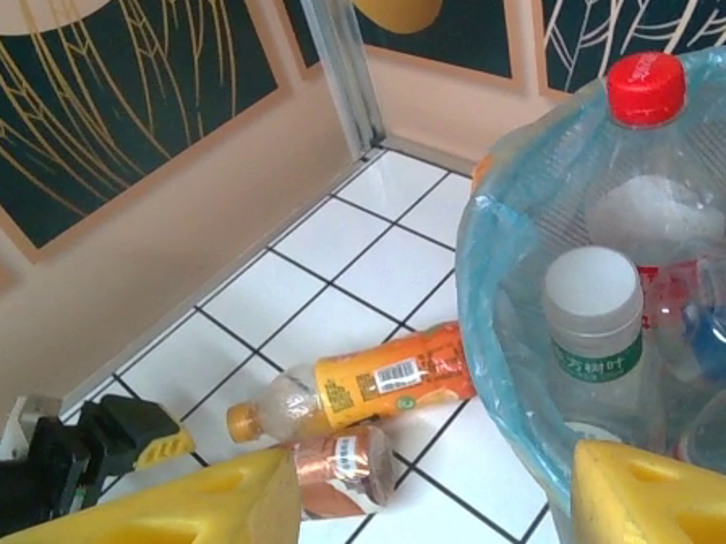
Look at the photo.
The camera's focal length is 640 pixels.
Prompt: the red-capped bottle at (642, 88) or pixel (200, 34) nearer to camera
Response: red-capped bottle at (642, 88)

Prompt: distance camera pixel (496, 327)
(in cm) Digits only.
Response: 20.9

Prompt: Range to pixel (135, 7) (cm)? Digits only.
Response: 60.3

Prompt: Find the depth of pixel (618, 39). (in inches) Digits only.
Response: 20.1

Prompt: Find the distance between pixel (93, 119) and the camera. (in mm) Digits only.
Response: 619

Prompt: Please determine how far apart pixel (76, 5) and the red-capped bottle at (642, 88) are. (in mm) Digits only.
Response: 516

